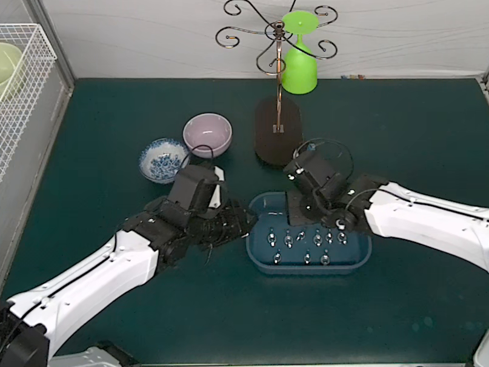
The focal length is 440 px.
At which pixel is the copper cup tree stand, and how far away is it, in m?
(279, 124), 1.091 m
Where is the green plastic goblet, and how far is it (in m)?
(299, 70), 0.949 m
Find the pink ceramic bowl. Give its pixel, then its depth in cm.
(206, 134), 107.0 cm
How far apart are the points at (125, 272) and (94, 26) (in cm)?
76.5
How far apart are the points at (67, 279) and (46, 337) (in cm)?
7.7
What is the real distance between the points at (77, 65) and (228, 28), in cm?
57.5
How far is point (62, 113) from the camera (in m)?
1.203
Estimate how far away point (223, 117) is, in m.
1.069
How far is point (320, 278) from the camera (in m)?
0.890
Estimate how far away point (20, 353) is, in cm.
40.8
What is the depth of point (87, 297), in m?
0.488
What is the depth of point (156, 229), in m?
0.617
